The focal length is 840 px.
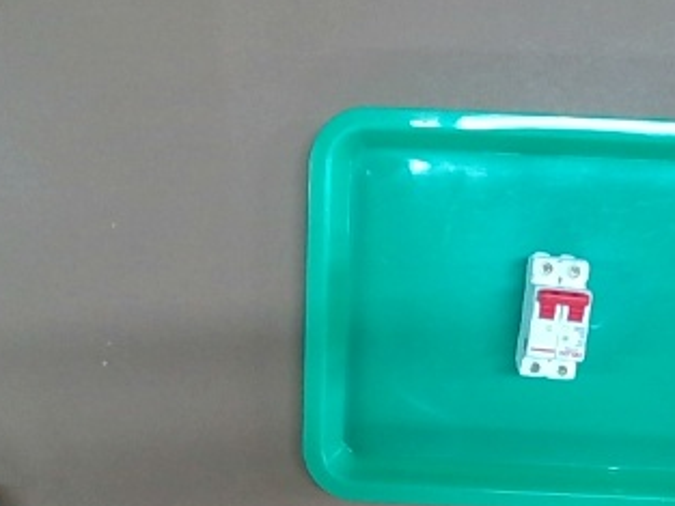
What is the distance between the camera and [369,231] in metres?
0.577

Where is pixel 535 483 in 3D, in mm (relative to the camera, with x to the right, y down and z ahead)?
(137, 159, 554)

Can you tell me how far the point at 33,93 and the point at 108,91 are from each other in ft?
0.172

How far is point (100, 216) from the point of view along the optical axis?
60.1 centimetres

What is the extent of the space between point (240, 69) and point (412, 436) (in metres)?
0.277

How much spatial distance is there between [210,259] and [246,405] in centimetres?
10.6

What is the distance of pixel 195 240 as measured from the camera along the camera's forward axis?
0.593 meters

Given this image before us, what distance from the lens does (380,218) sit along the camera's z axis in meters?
0.575

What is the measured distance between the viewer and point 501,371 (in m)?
0.570

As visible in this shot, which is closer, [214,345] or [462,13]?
[462,13]

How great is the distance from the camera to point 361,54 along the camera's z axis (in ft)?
1.868

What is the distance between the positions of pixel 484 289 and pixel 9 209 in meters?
0.334

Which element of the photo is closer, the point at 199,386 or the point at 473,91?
the point at 473,91

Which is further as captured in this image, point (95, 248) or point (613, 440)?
point (95, 248)

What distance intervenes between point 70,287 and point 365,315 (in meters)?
0.209

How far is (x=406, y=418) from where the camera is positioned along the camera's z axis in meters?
0.582

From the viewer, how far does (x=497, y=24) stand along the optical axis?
0.556 metres

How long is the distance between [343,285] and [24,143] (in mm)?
240

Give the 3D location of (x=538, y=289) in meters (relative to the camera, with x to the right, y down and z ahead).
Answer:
(0.123, 0.023, 0.504)

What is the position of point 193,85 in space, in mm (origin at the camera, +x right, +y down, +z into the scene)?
(-95, -111, 586)

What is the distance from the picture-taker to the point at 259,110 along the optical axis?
0.581 m
